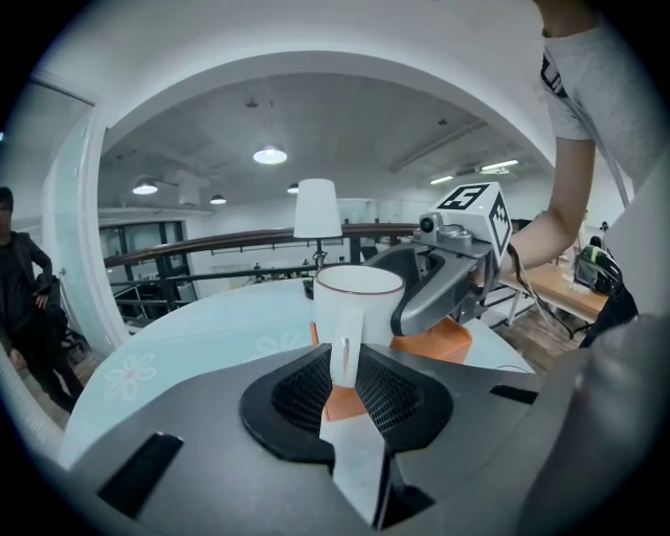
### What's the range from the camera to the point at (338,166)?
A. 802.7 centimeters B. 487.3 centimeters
B.

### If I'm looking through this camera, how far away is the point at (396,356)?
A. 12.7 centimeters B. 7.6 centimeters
B.

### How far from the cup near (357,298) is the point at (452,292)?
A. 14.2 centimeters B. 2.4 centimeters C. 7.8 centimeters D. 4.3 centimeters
C.

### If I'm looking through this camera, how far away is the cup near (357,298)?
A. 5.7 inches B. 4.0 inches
B.

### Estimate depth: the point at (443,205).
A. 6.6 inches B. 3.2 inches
A.

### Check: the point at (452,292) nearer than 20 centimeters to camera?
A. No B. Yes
B.

